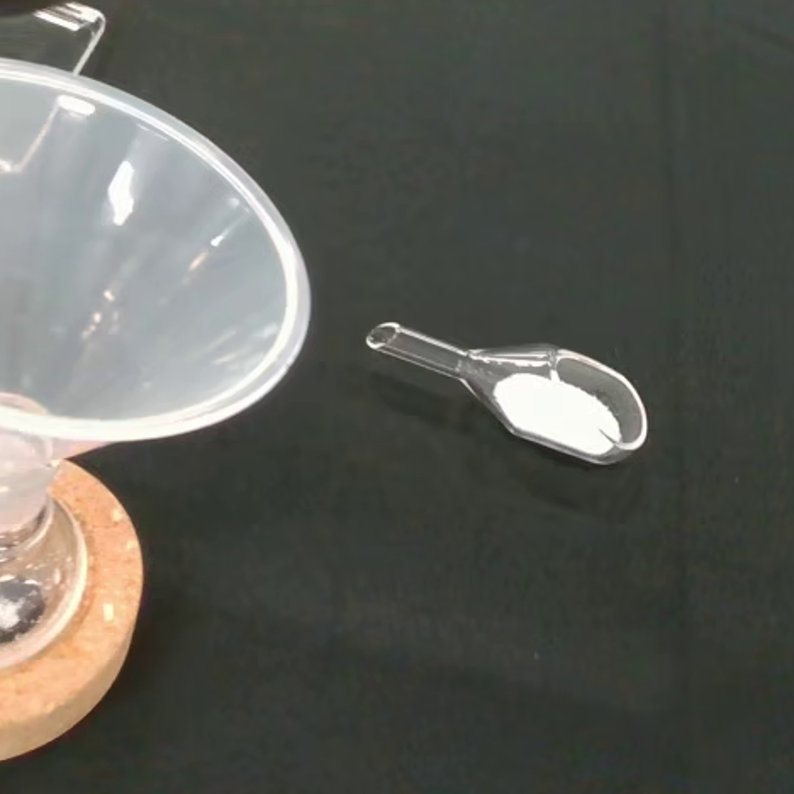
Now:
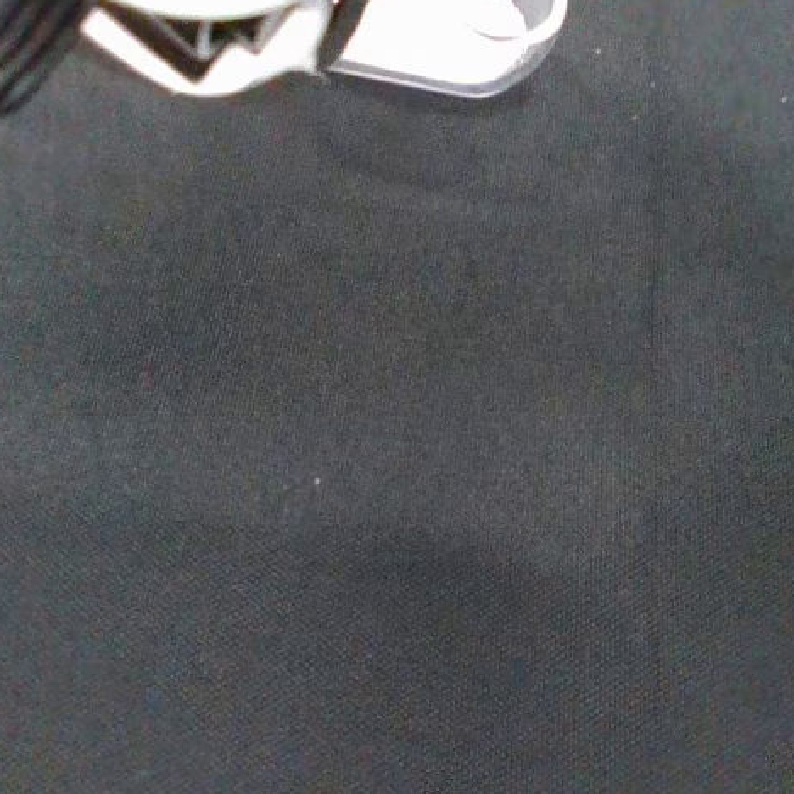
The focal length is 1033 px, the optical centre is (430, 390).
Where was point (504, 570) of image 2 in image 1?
[625, 707]
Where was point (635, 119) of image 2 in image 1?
[673, 476]
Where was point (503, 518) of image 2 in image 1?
[623, 680]
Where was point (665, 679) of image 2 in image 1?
[698, 767]
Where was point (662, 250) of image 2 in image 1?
[688, 549]
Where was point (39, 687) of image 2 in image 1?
[426, 740]
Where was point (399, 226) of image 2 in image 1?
[566, 521]
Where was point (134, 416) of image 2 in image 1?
[452, 608]
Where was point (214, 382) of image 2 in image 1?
[487, 595]
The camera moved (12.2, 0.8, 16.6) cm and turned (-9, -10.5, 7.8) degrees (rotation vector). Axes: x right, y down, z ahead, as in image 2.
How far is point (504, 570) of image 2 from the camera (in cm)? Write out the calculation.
In image 1: (625, 707)
Lens distortion: small
With the camera's turn undone = (625, 707) rotated by (9, 10.5, -7.8) degrees = (852, 506)
Shift in x = 852 - 504 = 348 px
Pixels from centre = 852 - 430 = 422 px
Depth = (focal length * move right - pixels from centre * move ahead) / shift = (1033 * 12.2 - 422 * 16.6) / 348 = (12602.6 - 7005.2) / 348 = 5597.4 / 348 = 16.1 cm
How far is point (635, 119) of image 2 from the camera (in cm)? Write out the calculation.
In image 1: (673, 476)
Lens distortion: small
With the camera's turn undone = (673, 476) rotated by (9, 10.5, -7.8) degrees = (884, 264)
Shift in x = 884 - 635 = 249 px
Pixels from centre = 884 - 430 = 454 px
Depth = (focal length * move right - pixels from centre * move ahead) / shift = (1033 * 12.2 - 454 * 16.6) / 249 = (12602.6 - 7536.4) / 249 = 5066.2 / 249 = 20.3 cm
